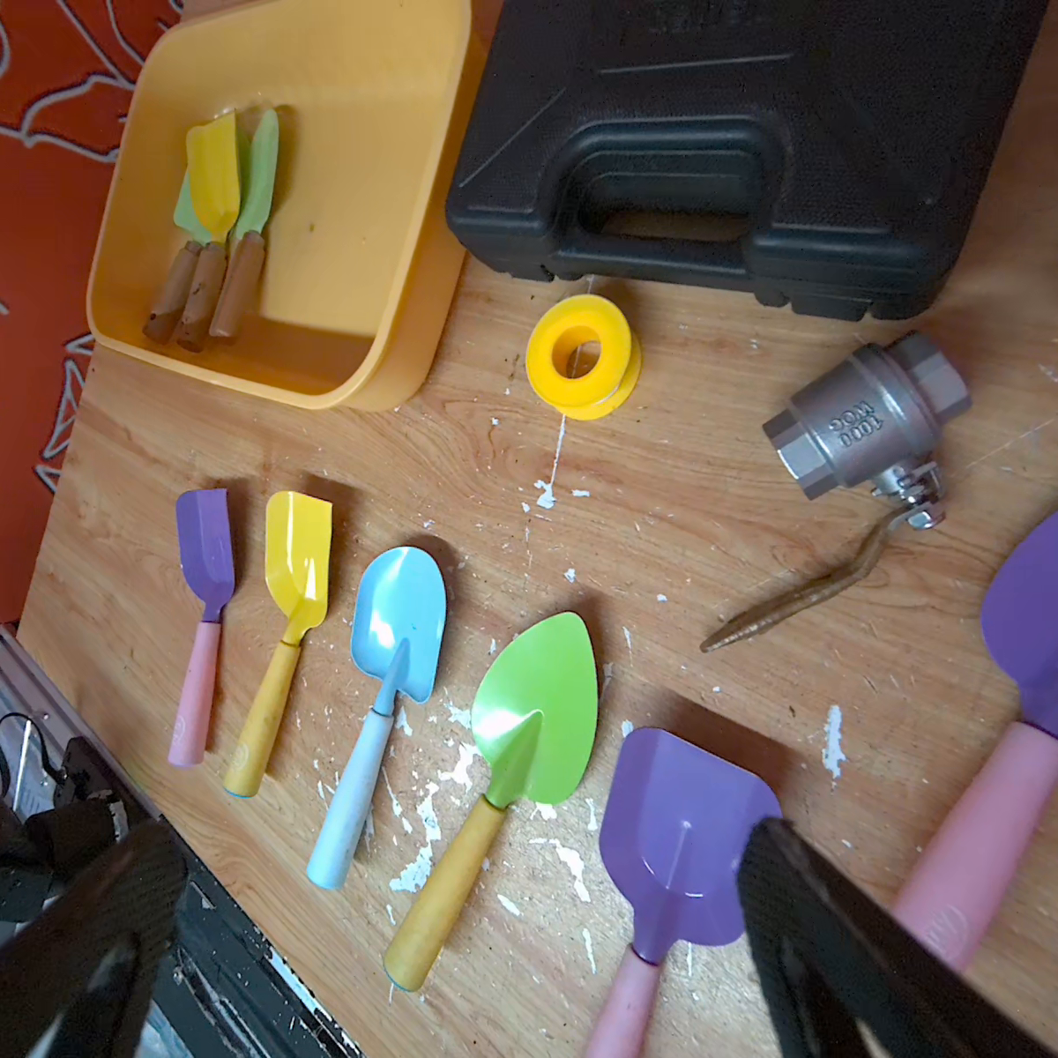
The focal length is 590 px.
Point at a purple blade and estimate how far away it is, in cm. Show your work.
Pixel: (686, 806)
Opposite edges: (644, 959), (709, 754)
Apparent size = √((709 − 644)² + (959 − 754)²) = 215 px
Actual size ≈ 9.9 cm
Depth = focal length × actual size ÷ apparent size = 590 × 9.9 ÷ 215 = 27.2 cm
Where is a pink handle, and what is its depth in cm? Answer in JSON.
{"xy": [957, 887], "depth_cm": 21.2}
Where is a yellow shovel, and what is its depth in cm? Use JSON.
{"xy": [298, 516], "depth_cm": 42.4}
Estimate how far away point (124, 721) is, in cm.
54.8
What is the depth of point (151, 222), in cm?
53.9
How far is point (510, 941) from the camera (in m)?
0.330
